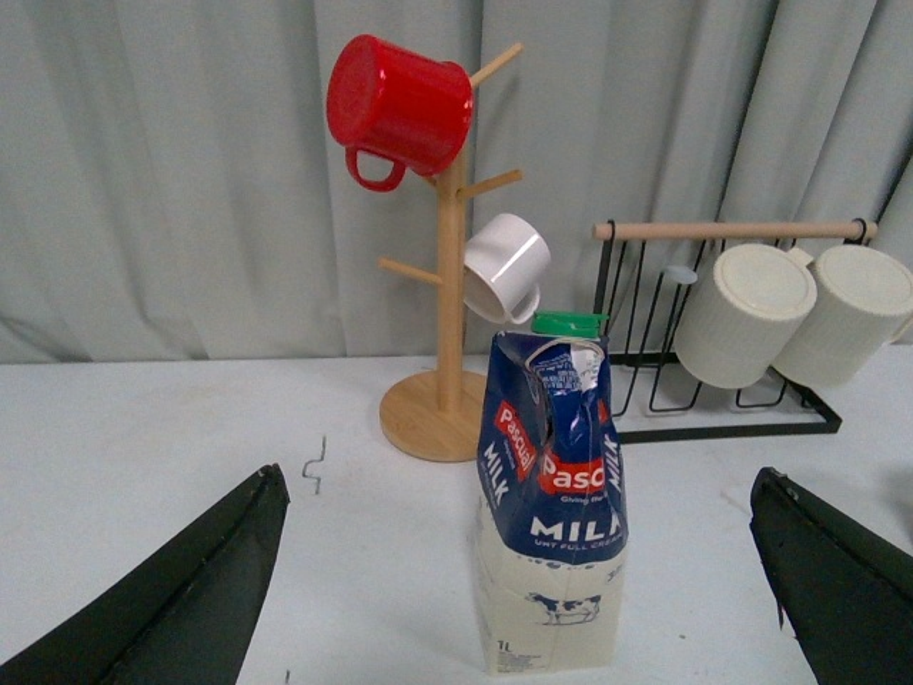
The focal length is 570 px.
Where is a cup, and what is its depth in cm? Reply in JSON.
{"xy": [508, 256], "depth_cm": 45.4}
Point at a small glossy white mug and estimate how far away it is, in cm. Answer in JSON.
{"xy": [863, 307], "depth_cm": 40.6}
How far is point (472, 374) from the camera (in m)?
0.56
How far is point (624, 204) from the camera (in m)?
0.52
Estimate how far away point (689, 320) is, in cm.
46.4
